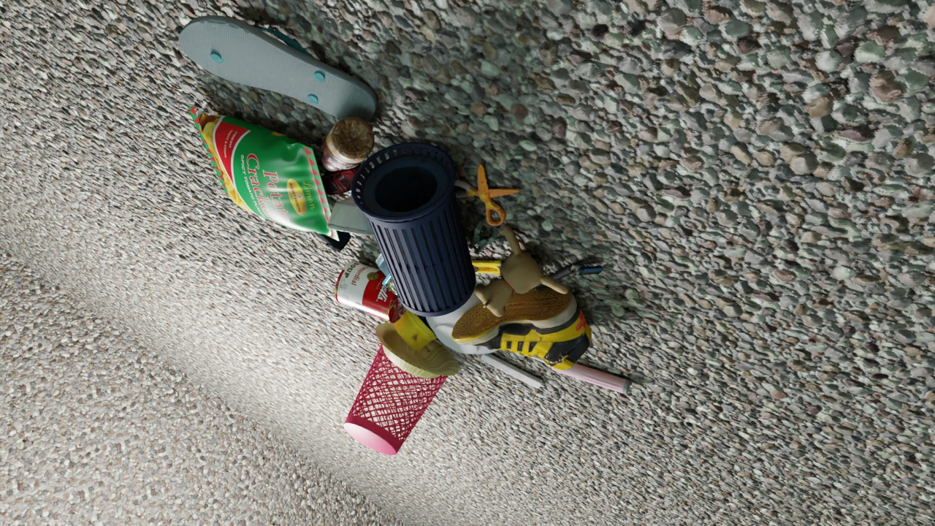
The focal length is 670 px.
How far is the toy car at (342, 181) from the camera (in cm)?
105.5
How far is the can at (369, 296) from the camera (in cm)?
125.9
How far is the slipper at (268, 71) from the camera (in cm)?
88.7
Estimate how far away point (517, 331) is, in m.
1.068
